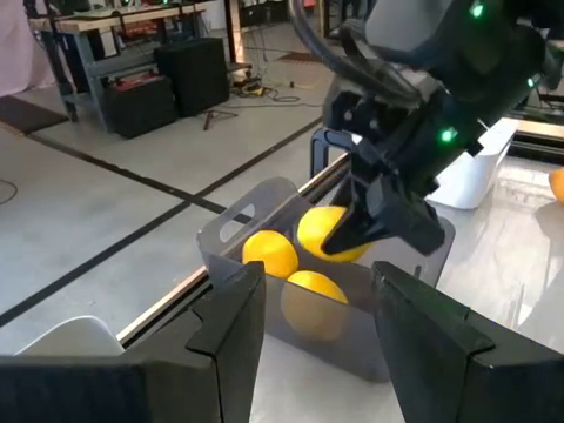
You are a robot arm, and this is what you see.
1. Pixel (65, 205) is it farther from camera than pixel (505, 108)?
Yes.
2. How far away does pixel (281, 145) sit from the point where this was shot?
~9.2 feet.
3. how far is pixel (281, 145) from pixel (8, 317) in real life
~6.3 feet.
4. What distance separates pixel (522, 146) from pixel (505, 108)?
~1.3 feet.
